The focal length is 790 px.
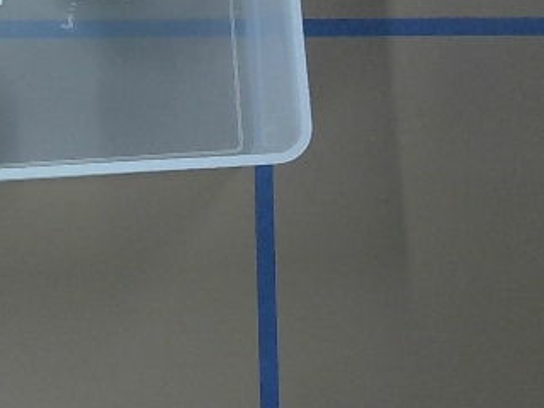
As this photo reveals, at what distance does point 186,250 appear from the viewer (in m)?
0.416

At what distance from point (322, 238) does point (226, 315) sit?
65mm

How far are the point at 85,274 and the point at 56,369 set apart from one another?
51mm

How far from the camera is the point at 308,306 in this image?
0.424 meters

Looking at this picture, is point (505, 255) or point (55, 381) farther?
point (505, 255)

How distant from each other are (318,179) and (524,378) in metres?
0.151

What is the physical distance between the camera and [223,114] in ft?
1.387

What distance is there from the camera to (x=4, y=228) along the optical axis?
1.315ft

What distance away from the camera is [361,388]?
427 mm

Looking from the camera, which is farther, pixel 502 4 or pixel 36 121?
pixel 502 4

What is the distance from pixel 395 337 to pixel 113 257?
0.155 meters

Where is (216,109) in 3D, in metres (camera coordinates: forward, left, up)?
(0.422, 0.030, 0.051)

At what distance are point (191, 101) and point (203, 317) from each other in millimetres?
115

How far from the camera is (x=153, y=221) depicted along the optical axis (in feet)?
1.357

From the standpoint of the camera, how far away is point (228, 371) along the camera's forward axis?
416 millimetres

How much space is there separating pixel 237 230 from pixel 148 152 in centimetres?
6.3

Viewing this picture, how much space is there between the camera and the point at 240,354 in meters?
0.417

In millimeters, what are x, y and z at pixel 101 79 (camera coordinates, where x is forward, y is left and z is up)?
(413, 91, 67)

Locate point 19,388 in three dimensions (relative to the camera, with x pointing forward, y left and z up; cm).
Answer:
(39.8, 13.0, -9.6)

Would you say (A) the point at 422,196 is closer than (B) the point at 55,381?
No

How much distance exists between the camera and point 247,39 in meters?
0.419
